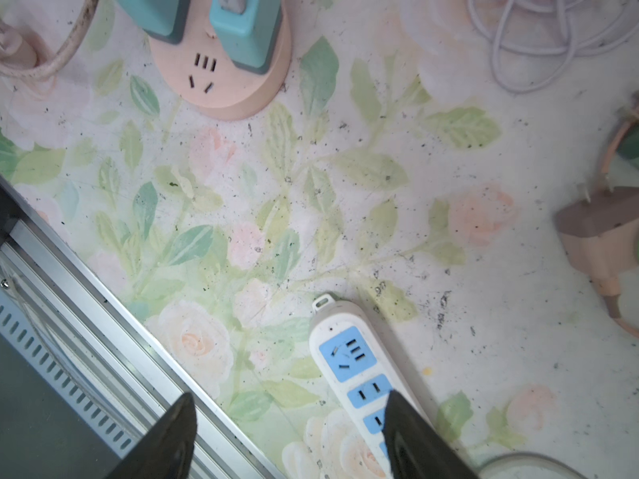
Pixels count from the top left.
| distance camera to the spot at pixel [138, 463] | 58 millimeters |
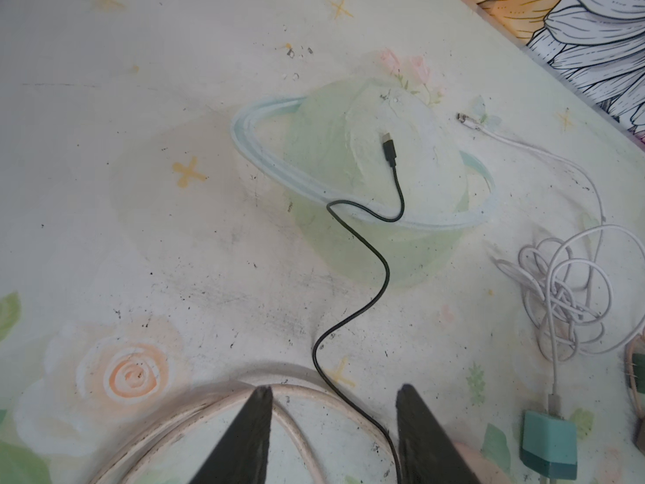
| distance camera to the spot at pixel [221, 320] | 214 millimeters |
